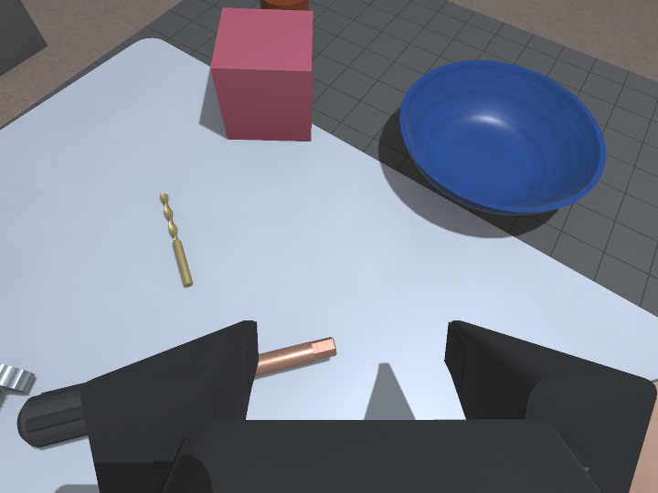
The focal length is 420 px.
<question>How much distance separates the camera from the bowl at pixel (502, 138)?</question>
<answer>262 mm.</answer>
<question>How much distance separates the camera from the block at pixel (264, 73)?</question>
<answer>216 mm.</answer>
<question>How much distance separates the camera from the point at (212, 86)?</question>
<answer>280 mm.</answer>
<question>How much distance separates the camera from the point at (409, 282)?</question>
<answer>216 mm.</answer>
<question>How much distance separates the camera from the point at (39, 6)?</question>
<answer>1377 mm.</answer>
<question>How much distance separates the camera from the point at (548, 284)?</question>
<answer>219 mm.</answer>
